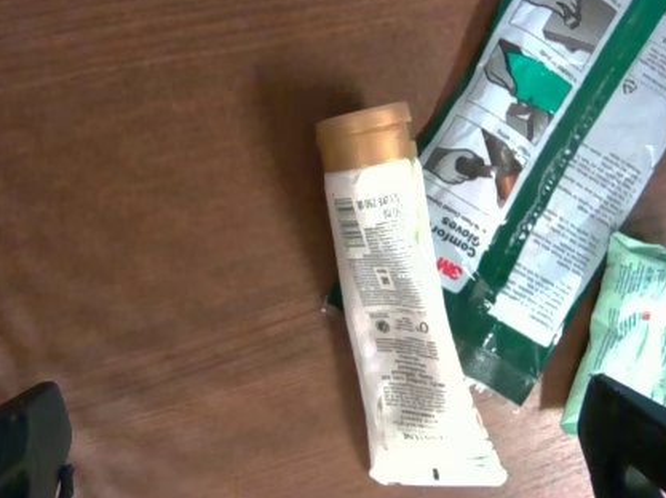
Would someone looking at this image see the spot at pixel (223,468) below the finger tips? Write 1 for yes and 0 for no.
1
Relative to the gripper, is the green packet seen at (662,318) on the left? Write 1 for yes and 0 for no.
0
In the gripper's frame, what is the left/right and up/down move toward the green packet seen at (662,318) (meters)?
0.19 right; 0.10 down
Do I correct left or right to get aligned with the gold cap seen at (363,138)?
right
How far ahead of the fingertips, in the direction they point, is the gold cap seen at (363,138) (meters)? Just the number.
0.16
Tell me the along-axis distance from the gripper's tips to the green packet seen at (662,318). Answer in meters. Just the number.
0.17
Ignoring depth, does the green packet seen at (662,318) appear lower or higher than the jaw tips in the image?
higher
